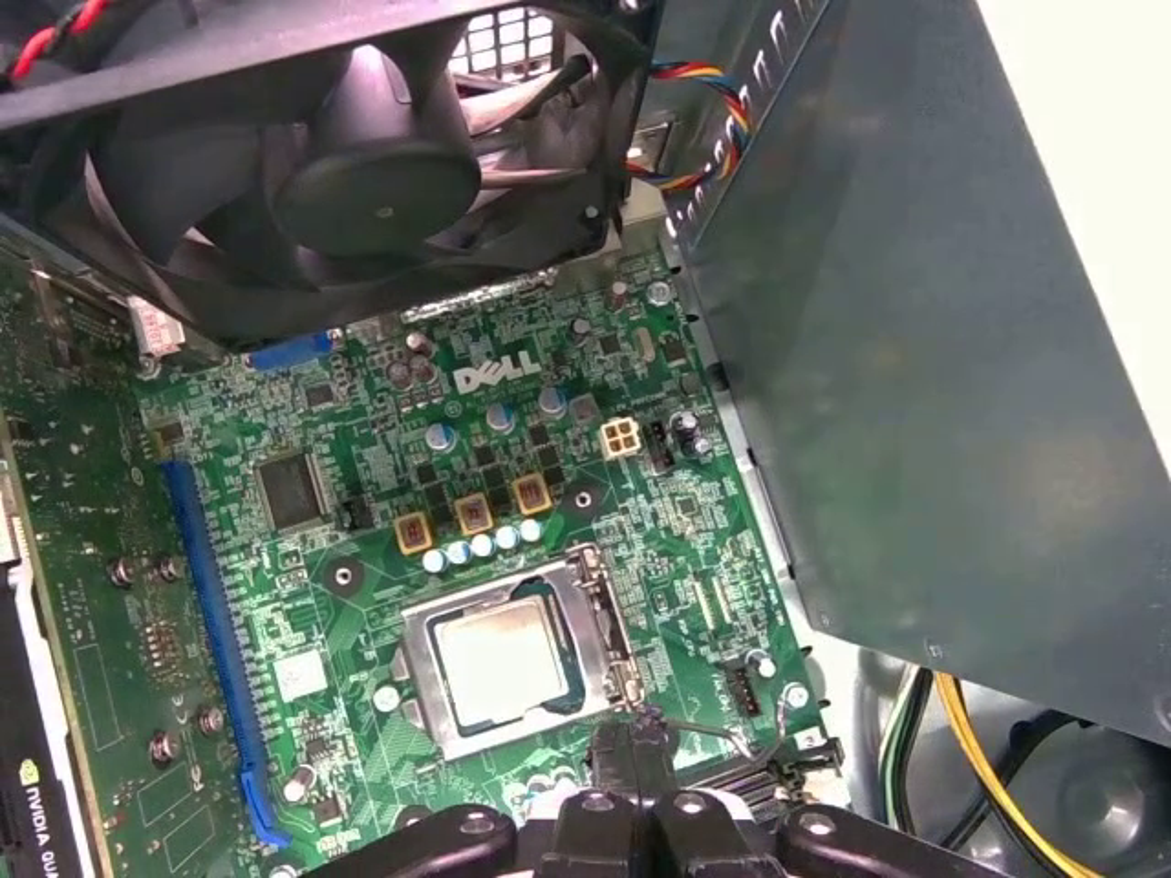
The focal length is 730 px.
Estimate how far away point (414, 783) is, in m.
0.21
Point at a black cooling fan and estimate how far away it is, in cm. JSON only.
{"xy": [350, 149], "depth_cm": 11.4}
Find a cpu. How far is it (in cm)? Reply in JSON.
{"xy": [498, 655], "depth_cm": 21.0}
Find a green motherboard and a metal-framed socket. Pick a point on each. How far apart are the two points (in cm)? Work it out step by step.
Green motherboard: at (368, 551), depth ≈ 21.7 cm
Metal-framed socket: at (599, 631), depth ≈ 21.4 cm
Offset across the image ≈ 7.3 cm
Depth offset = 21.7 − 21.4 = 0.3 cm
Total distance = √(offset across the image² + depth offset²) = √(7.3² + 0.3²) = 7.3 cm
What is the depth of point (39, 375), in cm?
16.0
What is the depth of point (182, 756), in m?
0.17
